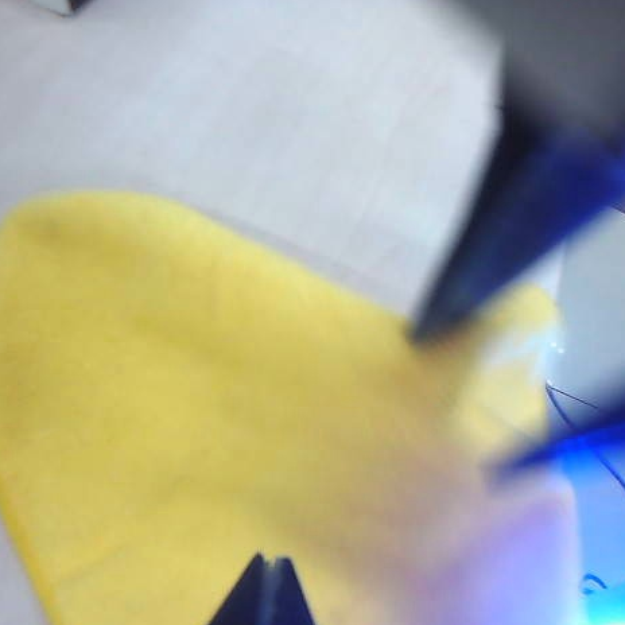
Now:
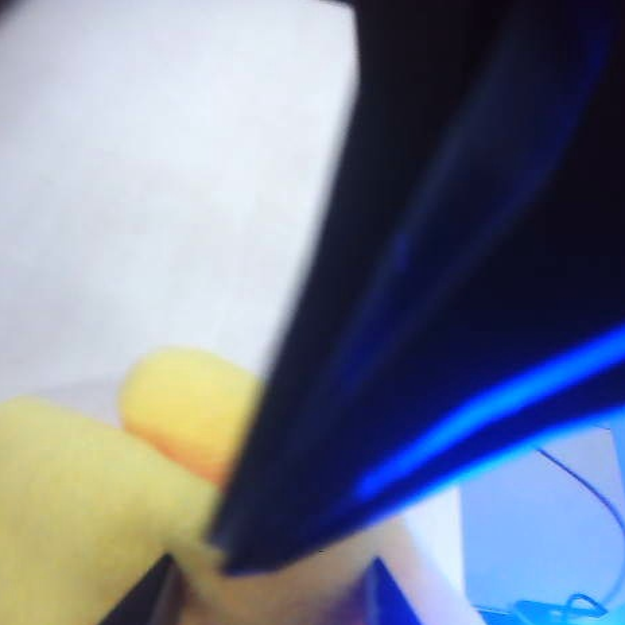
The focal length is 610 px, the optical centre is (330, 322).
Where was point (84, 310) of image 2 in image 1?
[241, 186]
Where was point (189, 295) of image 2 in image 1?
[329, 193]
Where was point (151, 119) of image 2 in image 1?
[315, 29]
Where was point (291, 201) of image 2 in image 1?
[430, 129]
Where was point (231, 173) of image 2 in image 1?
[379, 92]
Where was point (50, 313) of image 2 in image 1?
[214, 182]
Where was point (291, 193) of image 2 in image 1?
[431, 121]
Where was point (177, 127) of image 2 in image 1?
[337, 40]
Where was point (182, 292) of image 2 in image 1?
[324, 190]
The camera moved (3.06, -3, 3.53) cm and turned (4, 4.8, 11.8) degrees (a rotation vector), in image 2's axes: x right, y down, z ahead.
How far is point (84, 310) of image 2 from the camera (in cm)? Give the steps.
In image 1: (241, 186)
Lens distortion: small
Without the rotation = (241, 186) rotated by (-4, -4.8, -11.8) degrees = (168, 254)
Parallax in x = 168 − 84 = 84 px
Pixels from centre = 168 − 330 = -162 px
Depth = (focal length × move right − pixels from centre × move ahead) ÷ parallax = (610 × 3.06 − (-162) × 3.53) ÷ 84 = (1866.6 − (-571.86)) ÷ 84 = 2438.46 ÷ 84 = 29.0 cm
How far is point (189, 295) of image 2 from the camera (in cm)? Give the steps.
In image 1: (329, 193)
Lens distortion: small
Without the rotation = (329, 193) rotated by (-4, -4.8, -11.8) degrees = (257, 244)
Parallax in x = 257 − 189 = 68 px
Pixels from centre = 257 − 330 = -73 px
Depth = (focal length × move right − pixels from centre × move ahead) ÷ parallax = (610 × 3.06 − (-73) × 3.53) ÷ 68 = (1866.6 − (-257.69)) ÷ 68 = 2124.29 ÷ 68 = 31.2 cm
